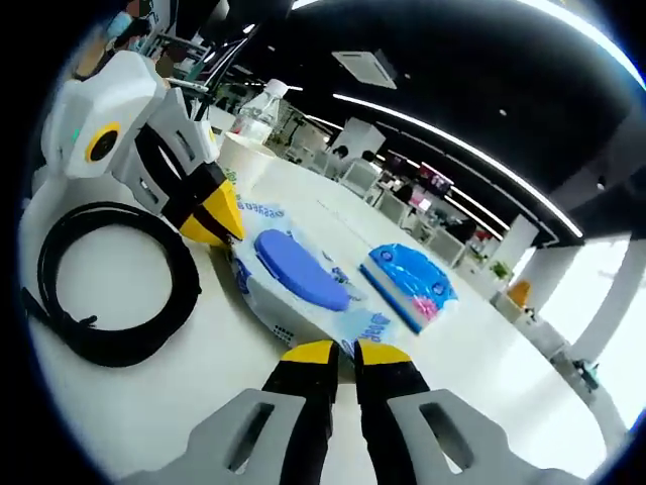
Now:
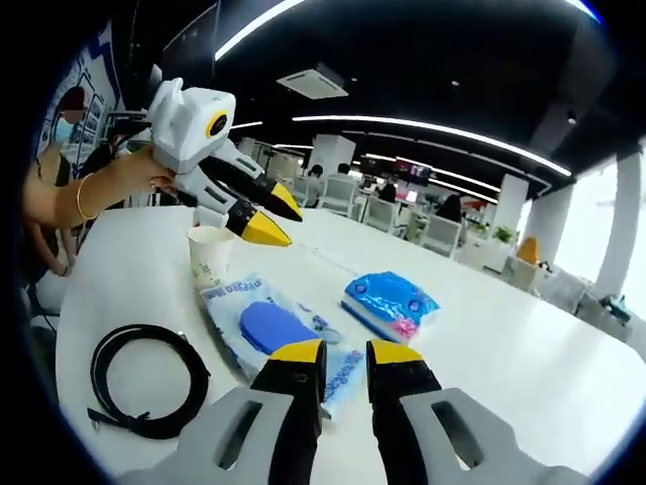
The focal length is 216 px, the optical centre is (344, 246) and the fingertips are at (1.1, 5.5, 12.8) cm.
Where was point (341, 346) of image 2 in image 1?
[365, 304]
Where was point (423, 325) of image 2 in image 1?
[445, 309]
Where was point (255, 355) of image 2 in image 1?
[271, 281]
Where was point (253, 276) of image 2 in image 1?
[276, 206]
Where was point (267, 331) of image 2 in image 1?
[287, 262]
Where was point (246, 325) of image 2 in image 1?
[264, 247]
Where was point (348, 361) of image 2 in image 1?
[375, 321]
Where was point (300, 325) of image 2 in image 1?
[320, 270]
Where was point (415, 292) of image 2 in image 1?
[442, 276]
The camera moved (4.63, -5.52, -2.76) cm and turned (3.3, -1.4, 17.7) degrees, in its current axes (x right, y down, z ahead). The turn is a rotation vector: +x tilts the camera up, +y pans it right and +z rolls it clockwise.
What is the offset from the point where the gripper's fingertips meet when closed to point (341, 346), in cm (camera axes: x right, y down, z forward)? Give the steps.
Match in image 1: (365, 304)
Lens distortion: small
Corrected for the turn = (365, 304) rotated by (-3.3, 1.4, -17.7) degrees = (390, 307)
Shift in x = 390 − 341 = 49 px
Pixels from centre = 390 − 344 = 46 px
Depth = (focal length × move right − pixels from centre × move ahead) ÷ shift = (216 × 4.63 − 46 × (-2.76)) ÷ 49 = (1000.08 − (-126.96)) ÷ 49 = 1127.04 ÷ 49 = 23.0 cm
Right of the camera ≈ -0.3 cm
Down from the camera ≈ 11.5 cm
From the fingertips = (right, down, depth) − fingertips = (-0.3, 11.5, 23.0) − (1.1, 5.5, 12.8) = (-1.4, 6.0, 10.2) cm
Between the fingers? no
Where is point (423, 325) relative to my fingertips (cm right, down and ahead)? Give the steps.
Match in image 1: (445, 309)
Lens distortion: too large to triangulate
Depth by eye ≈ 27.3 cm
Right of the camera ≈ 11.0 cm
Down from the camera ≈ 10.9 cm
From the fingertips = (right, down, depth) − fingertips = (11.0, 10.9, 27.3) − (1.1, 5.5, 12.8) = (9.9, 5.4, 14.5) cm
Between the fingers? no
